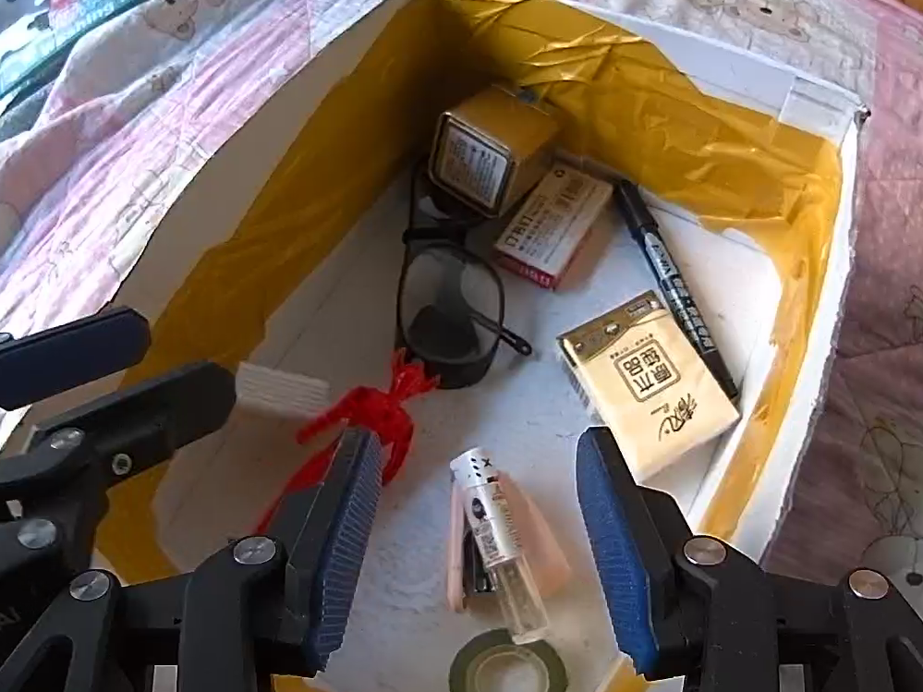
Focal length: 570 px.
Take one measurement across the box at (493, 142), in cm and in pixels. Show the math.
Physical span ~ 6.0 cm
Opposite edges: (459, 196), (521, 99)
Apparent span = sqrt((521 - 459)**2 + (196 - 99)**2) = 115 px
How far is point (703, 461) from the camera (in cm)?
23.9
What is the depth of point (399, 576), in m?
0.231
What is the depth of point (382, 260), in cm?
31.5
